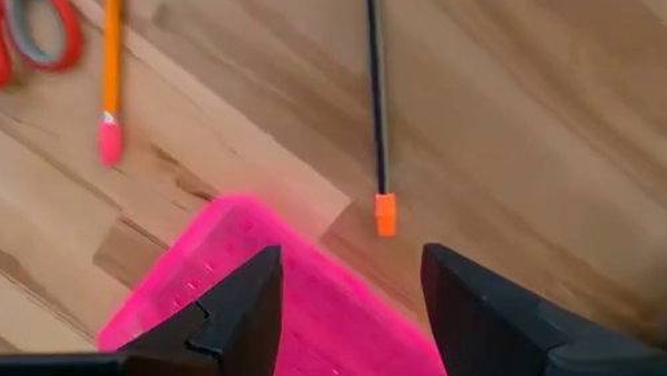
Question: what is distance of the pink box seen at (330, 328) to the camera
Answer: About 25.5 centimetres

Question: Guess how far the spot at pixel (341, 279) is from the lens.
Answer: About 24.9 centimetres

Question: How far from the camera would you say the spot at pixel (596, 246) is?
Answer: About 24.0 centimetres

Question: I'm wondering how far the spot at pixel (465, 114) is from the pink box seen at (330, 328).
Answer: About 14.1 centimetres

Question: How much distance separates the camera from the spot at pixel (465, 114)?
Answer: About 22.6 centimetres

